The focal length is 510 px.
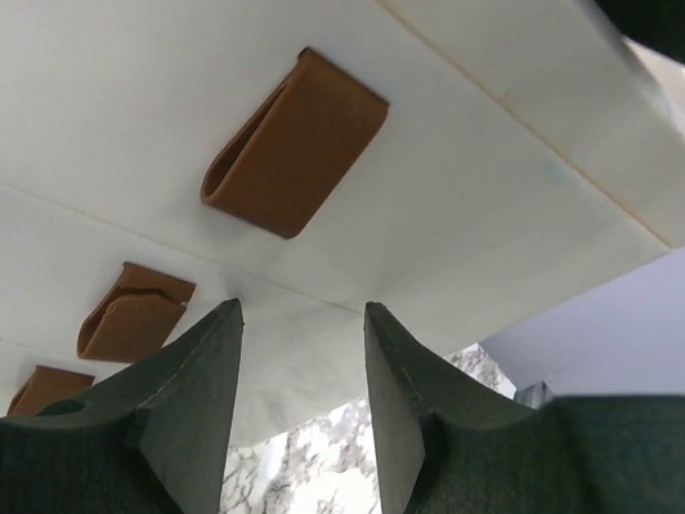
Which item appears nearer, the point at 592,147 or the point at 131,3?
the point at 131,3

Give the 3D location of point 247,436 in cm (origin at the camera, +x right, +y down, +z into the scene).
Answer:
(-4.8, 9.1, 25.5)

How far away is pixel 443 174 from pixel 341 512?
25.8 centimetres

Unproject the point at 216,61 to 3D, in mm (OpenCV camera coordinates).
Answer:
(-22, -35, 88)

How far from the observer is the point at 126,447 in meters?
0.064

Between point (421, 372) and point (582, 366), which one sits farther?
point (582, 366)

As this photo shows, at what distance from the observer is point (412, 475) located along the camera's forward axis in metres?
0.074

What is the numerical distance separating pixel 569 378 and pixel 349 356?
17.39 inches

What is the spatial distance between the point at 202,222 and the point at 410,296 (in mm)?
69

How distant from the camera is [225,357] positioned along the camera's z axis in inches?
4.98

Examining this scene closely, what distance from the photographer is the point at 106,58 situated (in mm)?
84

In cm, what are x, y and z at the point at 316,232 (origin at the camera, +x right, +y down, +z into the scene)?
(-0.7, -0.6, 12.8)

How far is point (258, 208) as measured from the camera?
108 millimetres

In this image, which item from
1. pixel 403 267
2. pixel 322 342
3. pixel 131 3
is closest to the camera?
pixel 131 3

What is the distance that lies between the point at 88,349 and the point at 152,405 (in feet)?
0.247

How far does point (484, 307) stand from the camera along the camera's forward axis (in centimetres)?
16.7

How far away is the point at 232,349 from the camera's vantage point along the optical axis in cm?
13.5

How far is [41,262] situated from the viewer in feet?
0.404

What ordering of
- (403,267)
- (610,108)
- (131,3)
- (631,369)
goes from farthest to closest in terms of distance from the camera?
(631,369) → (403,267) → (610,108) → (131,3)

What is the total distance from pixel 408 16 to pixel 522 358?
0.522 m

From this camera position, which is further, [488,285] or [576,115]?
[488,285]

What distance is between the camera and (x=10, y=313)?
13.8 cm

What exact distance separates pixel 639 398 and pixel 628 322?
52.4 cm
